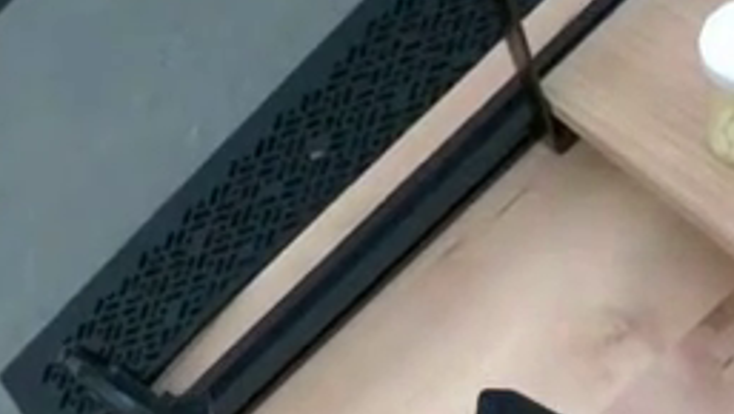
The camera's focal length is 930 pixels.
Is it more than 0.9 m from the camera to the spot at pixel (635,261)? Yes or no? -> no
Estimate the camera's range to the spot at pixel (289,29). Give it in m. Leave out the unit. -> 1.541
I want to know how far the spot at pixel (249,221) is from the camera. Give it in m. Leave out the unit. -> 0.733
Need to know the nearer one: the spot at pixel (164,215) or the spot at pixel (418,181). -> spot at pixel (418,181)
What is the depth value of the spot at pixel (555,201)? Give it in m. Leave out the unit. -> 0.378
